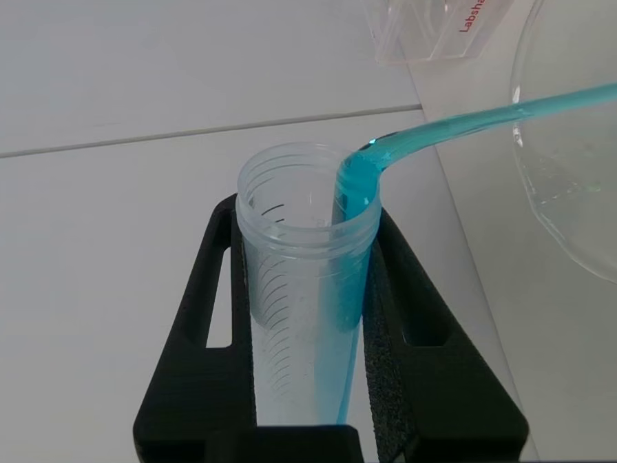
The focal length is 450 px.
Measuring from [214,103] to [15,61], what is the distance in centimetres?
19.5

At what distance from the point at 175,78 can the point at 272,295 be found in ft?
1.146

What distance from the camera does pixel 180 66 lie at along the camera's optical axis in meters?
0.404

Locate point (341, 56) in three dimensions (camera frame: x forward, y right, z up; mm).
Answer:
(427, 30, 167)

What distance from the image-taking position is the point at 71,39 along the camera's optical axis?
402mm

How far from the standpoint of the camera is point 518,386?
379 mm

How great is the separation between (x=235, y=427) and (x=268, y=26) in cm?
43.1

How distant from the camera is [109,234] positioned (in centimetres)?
34.8

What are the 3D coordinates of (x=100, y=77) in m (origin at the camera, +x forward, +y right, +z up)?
(0.392, -0.193, 0.143)

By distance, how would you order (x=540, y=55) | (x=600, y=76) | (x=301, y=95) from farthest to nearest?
(x=301, y=95) → (x=540, y=55) → (x=600, y=76)

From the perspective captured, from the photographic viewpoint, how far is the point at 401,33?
11.49 inches

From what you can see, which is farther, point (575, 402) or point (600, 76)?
point (575, 402)

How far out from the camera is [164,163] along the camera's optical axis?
372mm

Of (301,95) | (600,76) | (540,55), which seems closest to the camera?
(600,76)

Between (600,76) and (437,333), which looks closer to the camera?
(437,333)

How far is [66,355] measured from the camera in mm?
317

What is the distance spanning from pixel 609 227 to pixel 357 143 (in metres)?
0.201

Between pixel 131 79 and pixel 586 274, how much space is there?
1.270 feet

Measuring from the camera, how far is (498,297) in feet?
1.261

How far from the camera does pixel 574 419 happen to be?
31.6 cm

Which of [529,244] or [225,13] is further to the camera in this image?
[225,13]

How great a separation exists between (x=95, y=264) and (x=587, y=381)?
356mm

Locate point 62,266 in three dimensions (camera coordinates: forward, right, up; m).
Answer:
(0.336, -0.196, -0.028)
